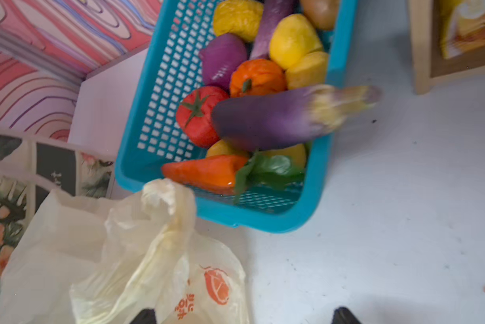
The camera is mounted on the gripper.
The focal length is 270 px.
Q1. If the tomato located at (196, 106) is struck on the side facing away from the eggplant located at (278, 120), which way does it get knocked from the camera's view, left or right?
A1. right

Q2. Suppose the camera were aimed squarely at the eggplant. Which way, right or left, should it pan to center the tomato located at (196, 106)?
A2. left

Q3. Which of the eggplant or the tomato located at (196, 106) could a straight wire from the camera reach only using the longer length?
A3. the tomato

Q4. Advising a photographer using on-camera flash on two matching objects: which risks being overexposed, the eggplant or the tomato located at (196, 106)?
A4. the eggplant

